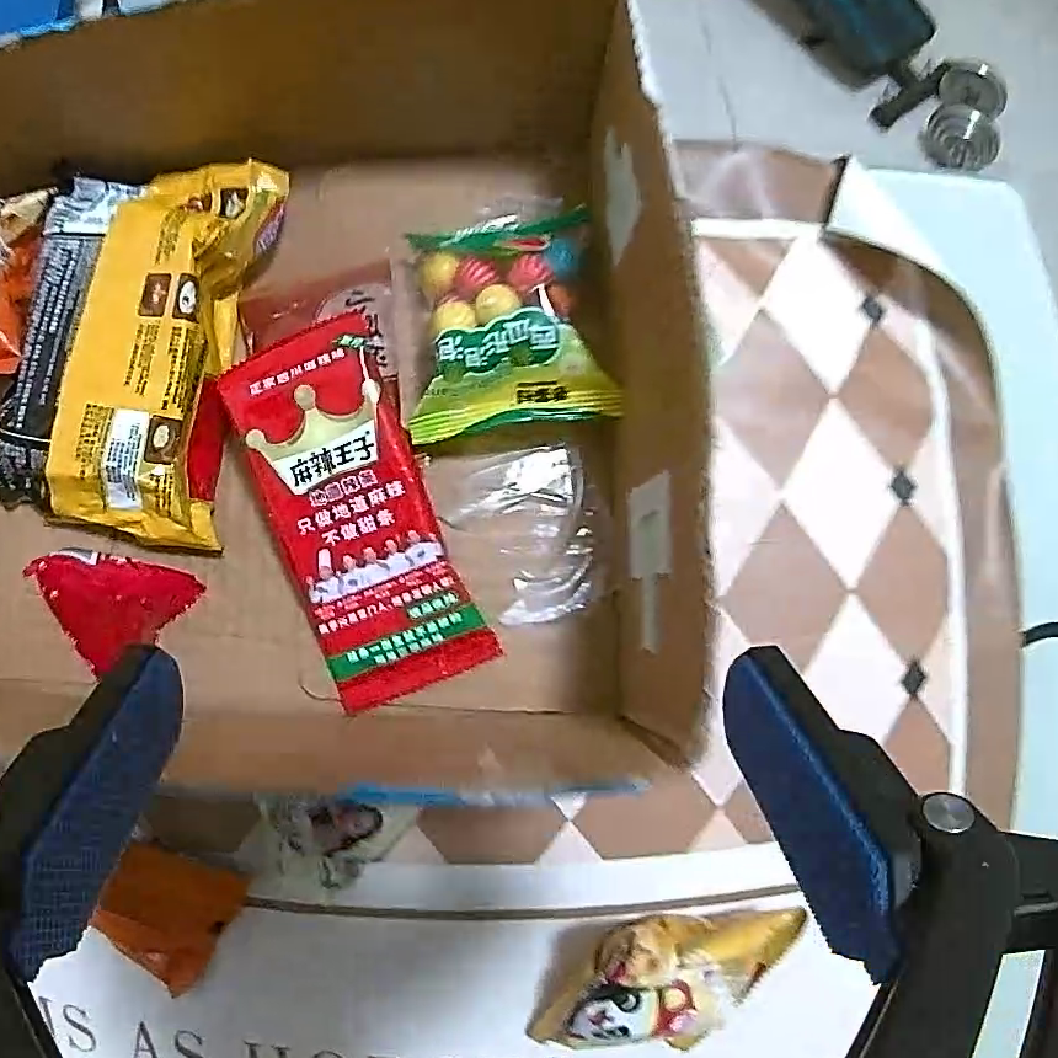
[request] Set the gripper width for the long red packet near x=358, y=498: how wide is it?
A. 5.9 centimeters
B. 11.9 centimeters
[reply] A.
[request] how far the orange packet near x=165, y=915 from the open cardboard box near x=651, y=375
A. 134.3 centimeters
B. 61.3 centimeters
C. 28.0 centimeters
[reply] C.
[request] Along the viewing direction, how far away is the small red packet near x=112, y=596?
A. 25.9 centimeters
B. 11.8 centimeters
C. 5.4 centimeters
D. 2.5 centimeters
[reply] A.
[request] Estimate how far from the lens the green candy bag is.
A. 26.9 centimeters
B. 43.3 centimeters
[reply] A.
